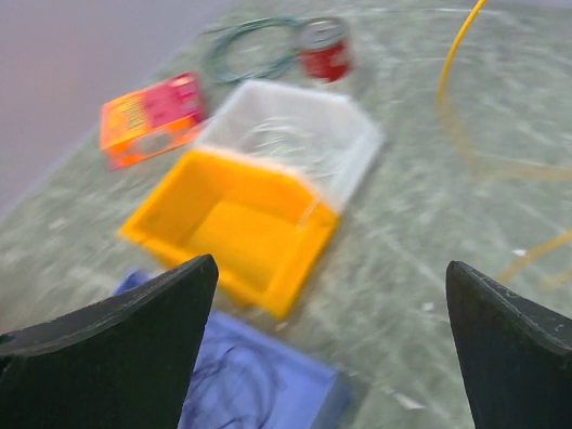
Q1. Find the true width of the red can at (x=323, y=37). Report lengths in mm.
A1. about 60 millimeters

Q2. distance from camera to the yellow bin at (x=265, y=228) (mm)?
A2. about 485 millimeters

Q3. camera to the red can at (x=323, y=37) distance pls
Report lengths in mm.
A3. about 511 millimeters

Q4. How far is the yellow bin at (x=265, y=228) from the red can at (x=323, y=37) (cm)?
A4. about 24.0 centimeters

